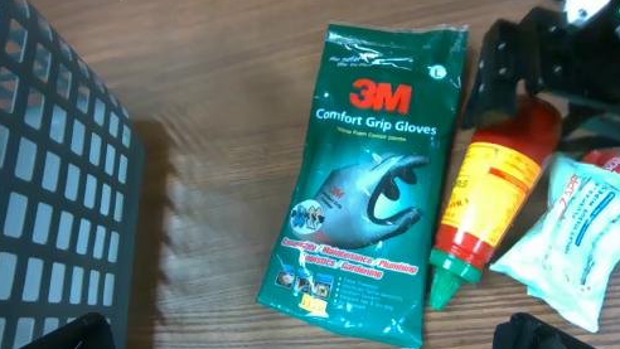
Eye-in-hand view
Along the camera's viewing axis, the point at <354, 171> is 37.0 cm out.
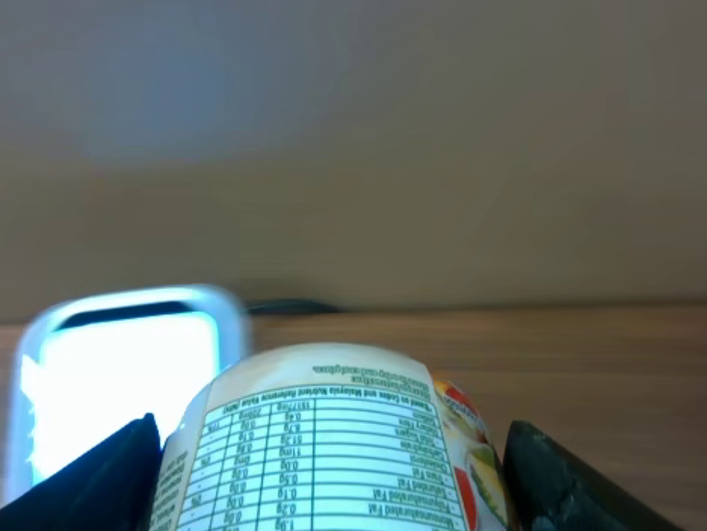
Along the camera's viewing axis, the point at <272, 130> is 20.5 cm out.
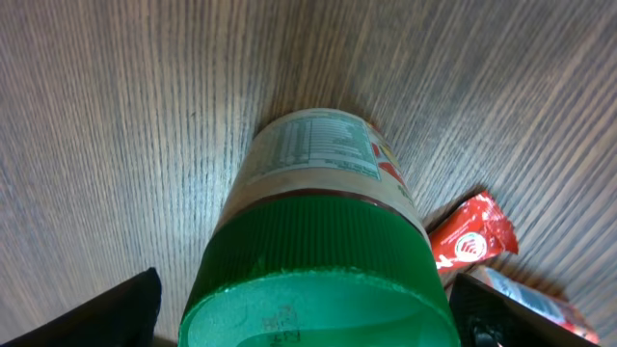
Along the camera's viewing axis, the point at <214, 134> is 13.6 cm out.
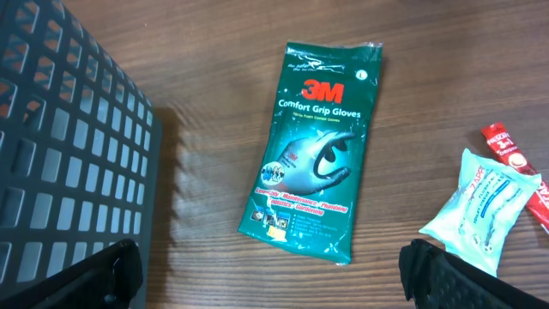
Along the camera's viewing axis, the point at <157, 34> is 50.1 cm out.
